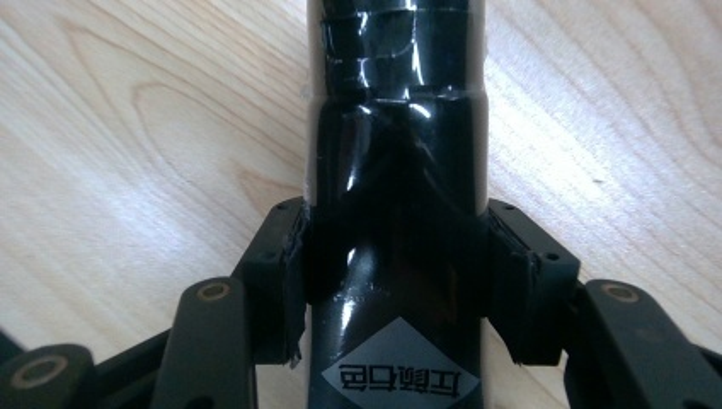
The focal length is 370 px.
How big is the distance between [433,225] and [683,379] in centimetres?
4.1

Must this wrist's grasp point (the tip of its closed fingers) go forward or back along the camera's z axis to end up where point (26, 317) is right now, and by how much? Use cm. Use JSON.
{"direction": "forward", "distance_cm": 1.9}

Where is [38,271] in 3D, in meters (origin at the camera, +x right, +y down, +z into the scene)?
(-0.112, 0.024, 0.128)

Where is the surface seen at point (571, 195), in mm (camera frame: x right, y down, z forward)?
(63, -3, 110)

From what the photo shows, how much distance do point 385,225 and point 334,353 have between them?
3.1 cm

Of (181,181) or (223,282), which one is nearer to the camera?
(223,282)

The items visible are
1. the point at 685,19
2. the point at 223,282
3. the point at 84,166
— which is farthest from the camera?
the point at 84,166

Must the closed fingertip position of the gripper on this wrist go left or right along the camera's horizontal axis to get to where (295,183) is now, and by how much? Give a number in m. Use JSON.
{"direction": "left", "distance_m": 0.029}

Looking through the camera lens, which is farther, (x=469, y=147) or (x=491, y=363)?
(x=491, y=363)

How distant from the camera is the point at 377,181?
70 mm

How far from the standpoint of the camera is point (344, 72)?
68 mm

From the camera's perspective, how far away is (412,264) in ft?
0.24

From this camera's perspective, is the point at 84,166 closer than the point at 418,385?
No

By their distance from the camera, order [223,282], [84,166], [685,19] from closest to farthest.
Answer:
[223,282]
[685,19]
[84,166]

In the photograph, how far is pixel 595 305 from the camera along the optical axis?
0.06 m

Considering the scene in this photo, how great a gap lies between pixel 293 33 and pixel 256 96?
2.2cm

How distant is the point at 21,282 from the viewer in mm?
129

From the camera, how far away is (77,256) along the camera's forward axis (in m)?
0.13

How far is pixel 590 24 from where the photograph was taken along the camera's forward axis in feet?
0.34

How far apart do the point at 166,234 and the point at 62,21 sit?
74 mm

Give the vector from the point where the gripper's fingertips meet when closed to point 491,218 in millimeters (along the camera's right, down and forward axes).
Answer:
(22, -3, -25)

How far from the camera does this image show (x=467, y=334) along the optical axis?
0.08 metres

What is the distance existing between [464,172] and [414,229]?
15mm

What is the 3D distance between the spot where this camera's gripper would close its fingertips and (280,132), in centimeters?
4.4

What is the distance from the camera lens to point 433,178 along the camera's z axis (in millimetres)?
70

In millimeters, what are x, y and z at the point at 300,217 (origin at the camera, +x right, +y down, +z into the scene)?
(-14, 3, 86)

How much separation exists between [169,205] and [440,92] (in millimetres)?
96
